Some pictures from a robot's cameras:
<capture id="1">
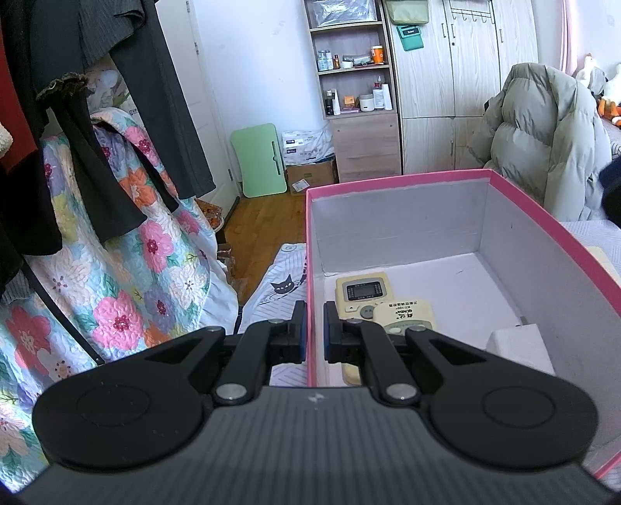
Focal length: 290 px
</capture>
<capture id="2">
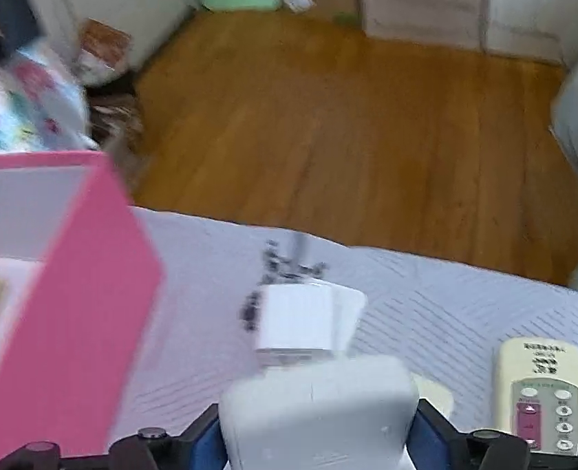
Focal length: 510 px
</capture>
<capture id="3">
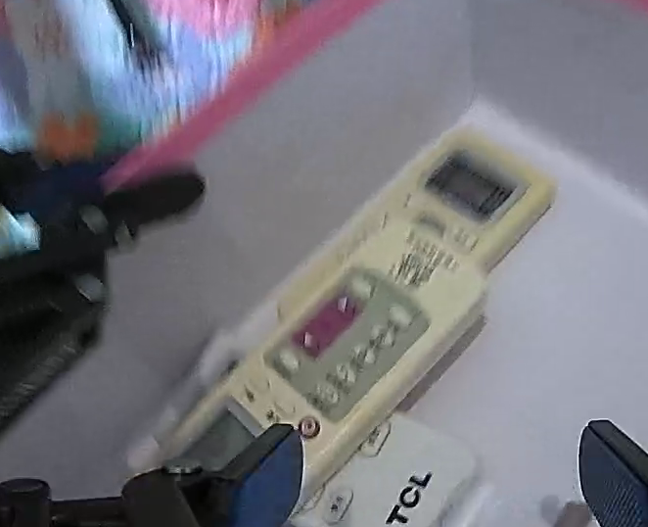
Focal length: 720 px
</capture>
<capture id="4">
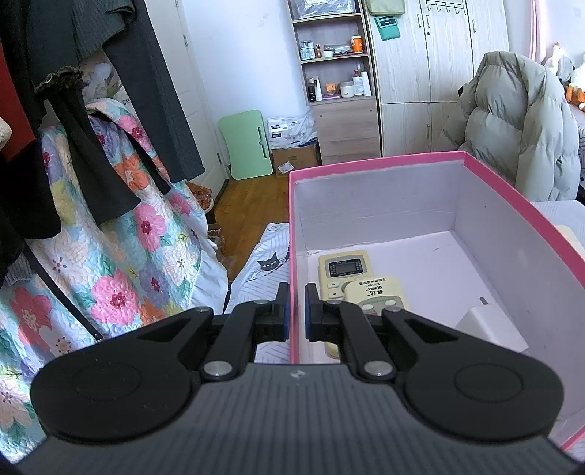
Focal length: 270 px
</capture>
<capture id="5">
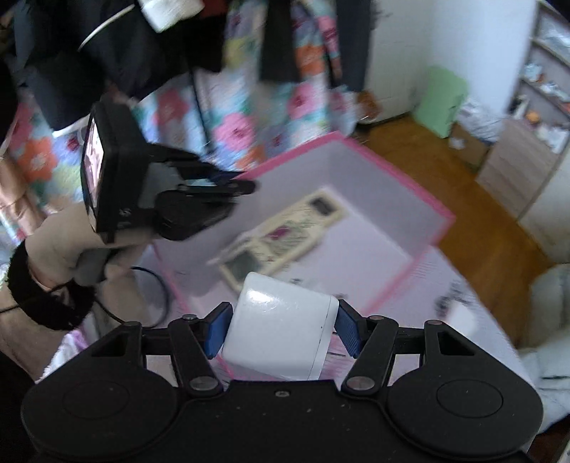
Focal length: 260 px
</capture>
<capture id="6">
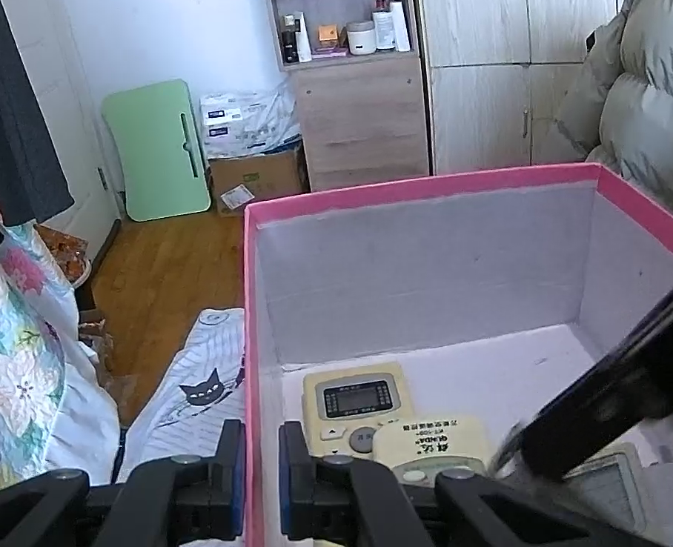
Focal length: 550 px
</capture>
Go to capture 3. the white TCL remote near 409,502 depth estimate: 26.0 cm
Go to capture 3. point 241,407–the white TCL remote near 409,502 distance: 7.2 cm
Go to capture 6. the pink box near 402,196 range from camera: 29.2 cm
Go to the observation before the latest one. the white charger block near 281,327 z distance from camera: 12.0 cm
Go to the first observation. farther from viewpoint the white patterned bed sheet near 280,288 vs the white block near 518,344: The white patterned bed sheet
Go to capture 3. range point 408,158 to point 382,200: 4.7 cm
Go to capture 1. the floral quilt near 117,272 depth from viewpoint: 64.0 cm
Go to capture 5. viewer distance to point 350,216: 41.5 cm
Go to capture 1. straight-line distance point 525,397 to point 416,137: 201.4 cm
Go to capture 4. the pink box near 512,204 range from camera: 19.3 cm
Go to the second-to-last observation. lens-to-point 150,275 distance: 35.8 cm
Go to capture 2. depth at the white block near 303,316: 28.1 cm
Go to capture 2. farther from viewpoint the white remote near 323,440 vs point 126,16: Point 126,16
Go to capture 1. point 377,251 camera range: 32.7 cm
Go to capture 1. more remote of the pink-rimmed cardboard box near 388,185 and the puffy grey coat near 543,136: The puffy grey coat
